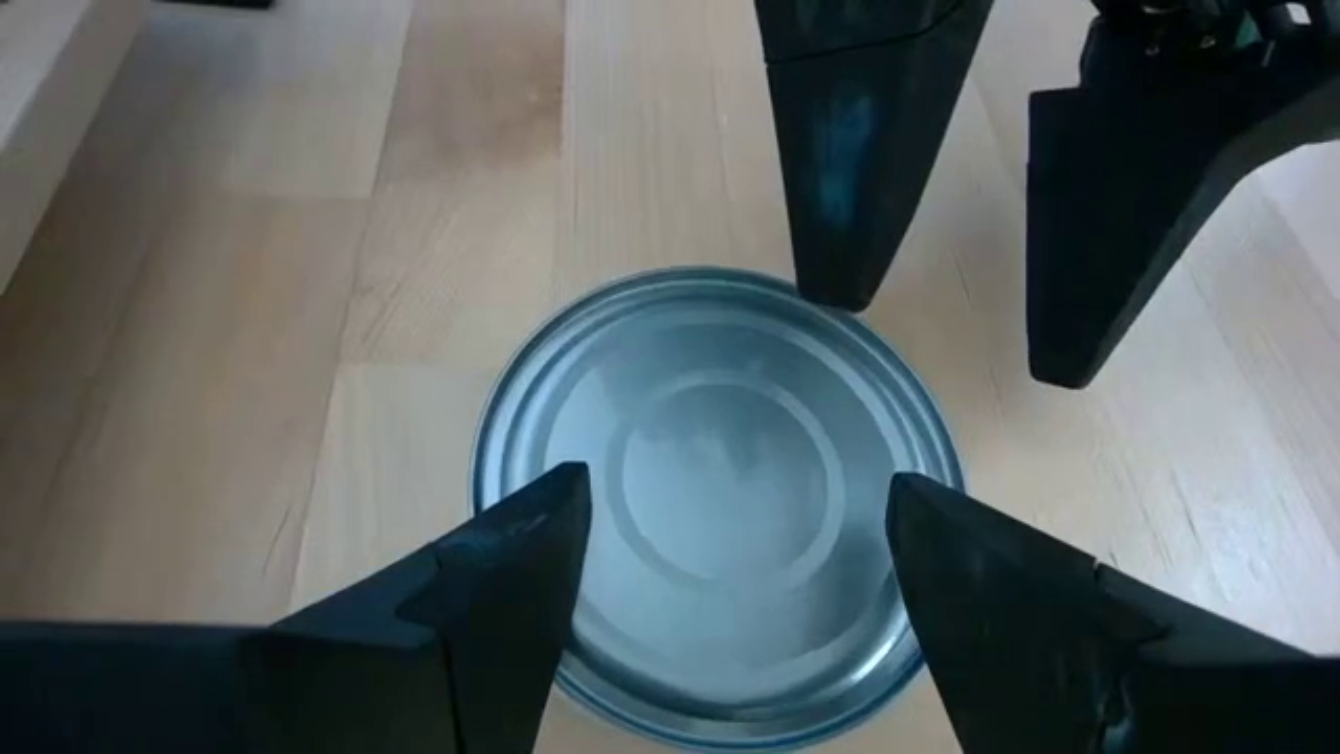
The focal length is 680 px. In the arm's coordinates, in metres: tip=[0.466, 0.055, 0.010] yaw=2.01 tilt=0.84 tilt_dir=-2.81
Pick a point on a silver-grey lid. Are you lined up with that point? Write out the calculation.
Silver-grey lid: at (742, 411)
Spot straight below the gripper: (716, 536)
Error right in the image ~ 0.001 m
Error up in the image ~ 0.015 m
Image right, in the arm's axes = (cos(yaw), sin(yaw)) = (cos(2.01), sin(2.01)) = (-0.425, 0.905)
Image up, in the arm's axes = (-sin(yaw), cos(yaw)) = (-0.905, -0.425)
Move = error right * image right + error up * image up = 0.001 * (-0.425, 0.905) + 0.015 * (-0.905, -0.425) = (-0.014, -0.005) m
Goal = tip + move = (0.466, 0.055) + (-0.014, -0.005) = (0.452, 0.050) m
Distance to move = sqrt((-0.014)**2 + (-0.005)**2) = 0.015 m
Lined up (within 0.02 m)? 0.015 < 0.02, so yes
